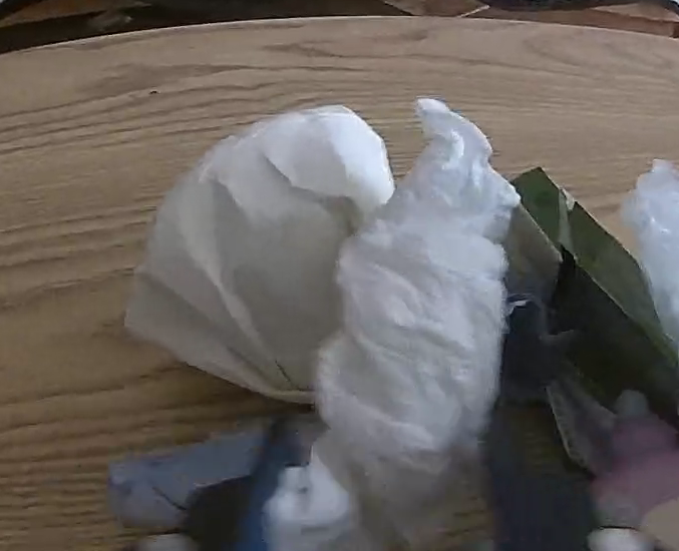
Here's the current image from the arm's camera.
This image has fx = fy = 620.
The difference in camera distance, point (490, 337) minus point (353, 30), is -21.3 cm.
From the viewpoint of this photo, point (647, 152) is 27.7 cm away.
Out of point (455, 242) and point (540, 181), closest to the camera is point (455, 242).
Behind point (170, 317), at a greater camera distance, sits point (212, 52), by 16.0 cm.
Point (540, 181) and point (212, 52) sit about 21.0 cm from each other.
